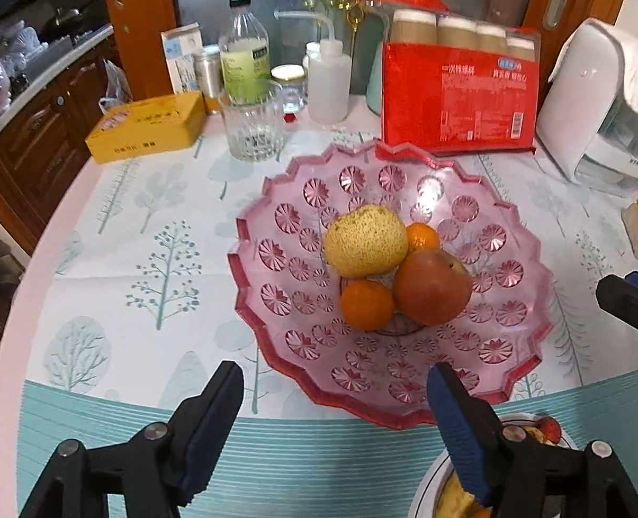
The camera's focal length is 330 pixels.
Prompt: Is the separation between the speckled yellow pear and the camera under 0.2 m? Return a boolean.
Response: false

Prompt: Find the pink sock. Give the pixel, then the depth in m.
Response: can't see any pink sock

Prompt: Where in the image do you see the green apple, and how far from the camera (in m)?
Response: not in the image

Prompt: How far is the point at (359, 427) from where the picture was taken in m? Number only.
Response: 0.234

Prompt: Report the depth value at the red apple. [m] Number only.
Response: 0.248

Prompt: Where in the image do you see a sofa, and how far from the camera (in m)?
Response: not visible

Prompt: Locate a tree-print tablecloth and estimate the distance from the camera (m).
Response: (132, 264), 0.317 m

